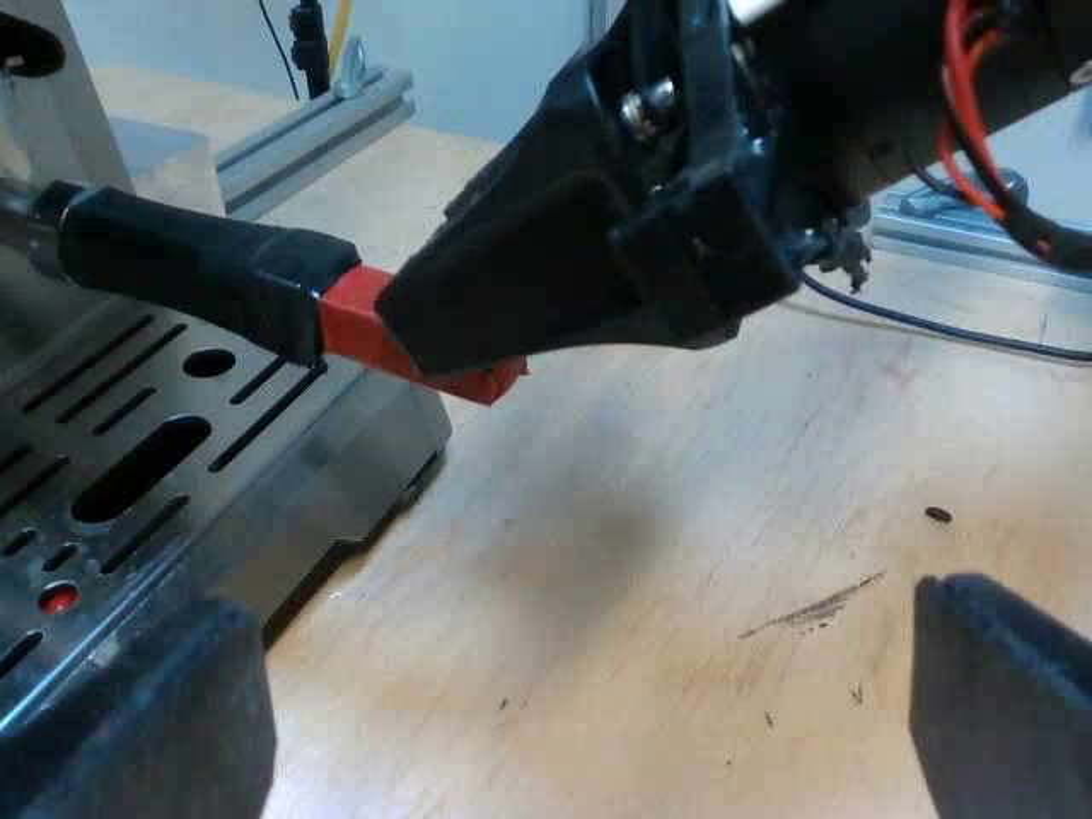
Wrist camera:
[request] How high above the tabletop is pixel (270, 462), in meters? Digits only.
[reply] 0.056
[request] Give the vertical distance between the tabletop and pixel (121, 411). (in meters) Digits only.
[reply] 0.058
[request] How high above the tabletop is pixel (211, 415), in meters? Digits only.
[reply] 0.057
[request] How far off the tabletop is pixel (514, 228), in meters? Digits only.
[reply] 0.189
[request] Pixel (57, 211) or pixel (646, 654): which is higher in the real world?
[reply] pixel (57, 211)
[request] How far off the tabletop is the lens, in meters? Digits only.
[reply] 0.278
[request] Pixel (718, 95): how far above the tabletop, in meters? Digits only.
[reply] 0.224
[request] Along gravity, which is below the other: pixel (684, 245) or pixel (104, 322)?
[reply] pixel (104, 322)
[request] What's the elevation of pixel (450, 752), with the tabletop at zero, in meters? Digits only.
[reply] 0.000
